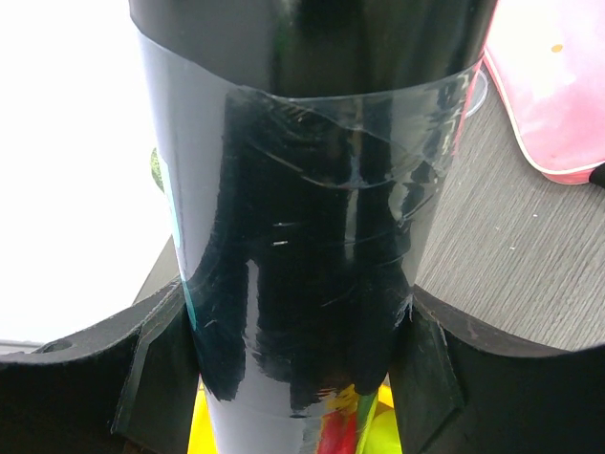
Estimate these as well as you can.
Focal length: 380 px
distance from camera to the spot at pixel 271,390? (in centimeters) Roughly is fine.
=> 10 cm
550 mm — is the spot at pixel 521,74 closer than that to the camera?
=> Yes
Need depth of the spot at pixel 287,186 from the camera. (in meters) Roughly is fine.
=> 0.06 m
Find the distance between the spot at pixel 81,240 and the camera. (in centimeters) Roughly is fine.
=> 64 cm
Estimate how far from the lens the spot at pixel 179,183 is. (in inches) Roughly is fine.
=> 3 in
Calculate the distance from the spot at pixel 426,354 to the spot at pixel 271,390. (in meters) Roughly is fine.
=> 0.04 m
